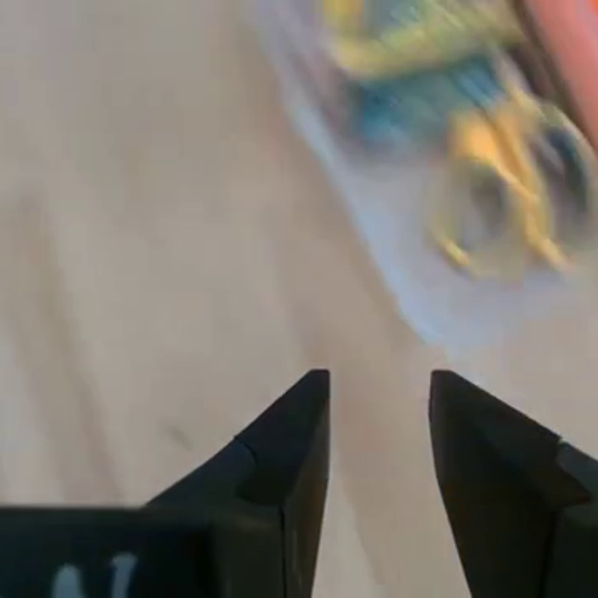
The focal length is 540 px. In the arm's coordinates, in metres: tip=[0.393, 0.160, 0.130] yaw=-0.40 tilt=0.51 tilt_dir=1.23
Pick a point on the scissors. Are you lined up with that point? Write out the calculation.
Scissors: pixel (520, 191)
Going straight down, the gripper lands at: (368, 386)
Error right in the picture: about 0.071 m
Error up in the picture: about 0.089 m
Picture right, in the arm's axes = (cos(yaw), sin(yaw)) = (cos(-0.40), sin(-0.40)) = (0.921, -0.389)
Picture up, in the arm's axes = (-sin(yaw), cos(yaw)) = (0.389, 0.921)
Move = error right * picture right + error up * picture up = 0.071 * (0.921, -0.389) + 0.089 * (0.389, 0.921) = (0.100, 0.054) m
New position = tip + move = (0.393, 0.160) + (0.100, 0.054) = (0.493, 0.214) m
Distance to move = sqrt(0.100^2 + 0.054^2) = 0.114 m
Lined up (within 0.02 m)? 0.114 >= 0.02, so no
